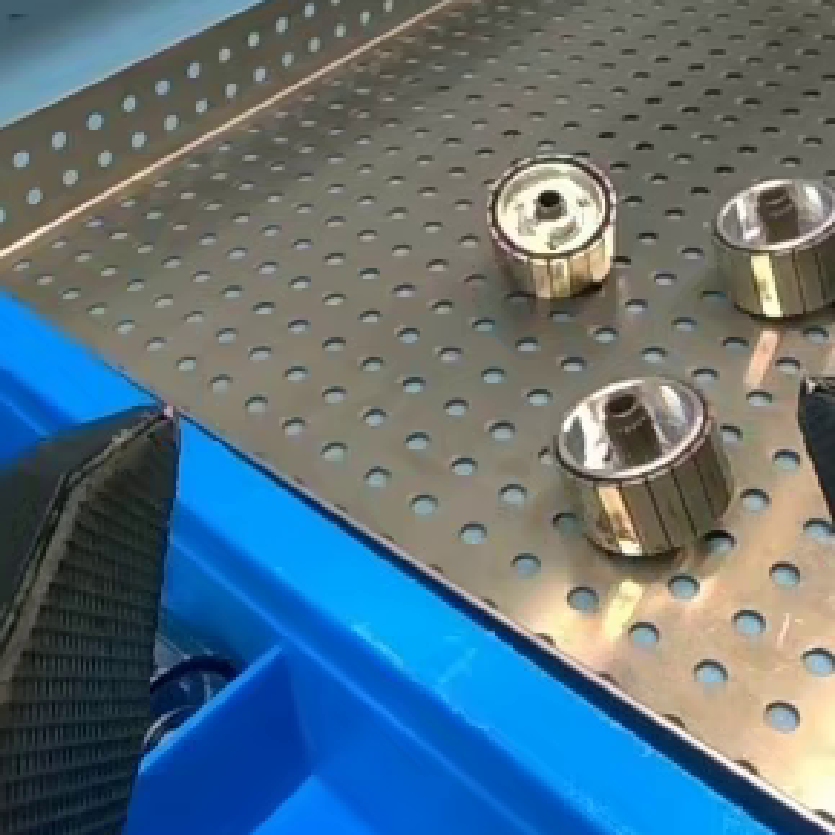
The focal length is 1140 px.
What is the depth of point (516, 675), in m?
0.149
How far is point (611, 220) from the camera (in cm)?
34.0
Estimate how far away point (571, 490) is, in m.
0.258
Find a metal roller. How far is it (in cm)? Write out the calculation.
Location: (640, 453)
Endpoints: (617, 385), (673, 552)
Size in the image = sqrt((673 - 617)^2 + (552 - 385)^2) = 176 px
Physical size ≈ 3.9 cm
Distance from the camera = focal length * physical size / size in the image = 1140 * 3.9 / 176 = 25.3 cm
